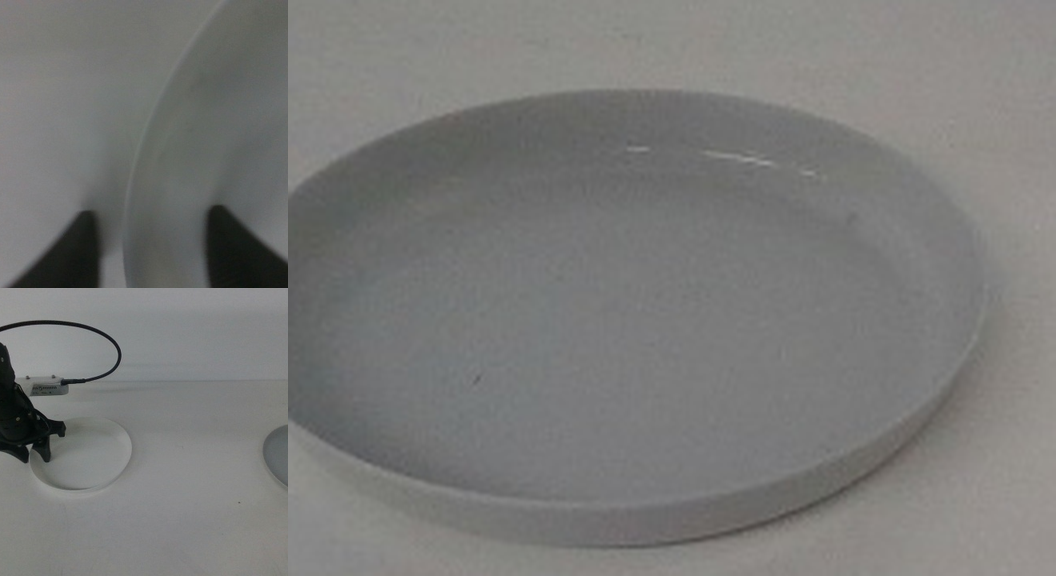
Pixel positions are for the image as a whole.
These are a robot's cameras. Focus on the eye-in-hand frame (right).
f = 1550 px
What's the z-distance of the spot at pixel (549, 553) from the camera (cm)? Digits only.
33.8
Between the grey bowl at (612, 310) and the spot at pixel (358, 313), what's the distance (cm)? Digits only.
6.6
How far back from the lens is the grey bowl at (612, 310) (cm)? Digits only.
40.9
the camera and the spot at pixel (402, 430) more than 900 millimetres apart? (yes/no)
no
